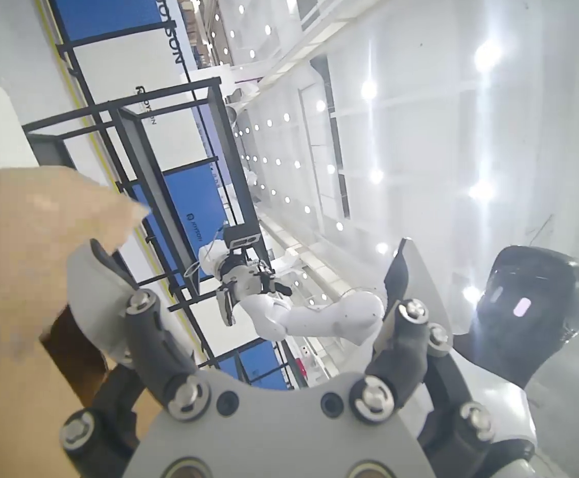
Point (380,5) appears at a camera distance of 3.89m.
Measured from the camera, point (214,142) is 2.89m away.
The camera sees point (523,376) at a depth of 0.44m.
Relative to the camera, point (453,18) sits at a depth of 3.32m.
Point (378,119) and point (496,146) differ in depth, and the closer of them is point (496,146).
Point (367,5) is at a depth of 3.80m.
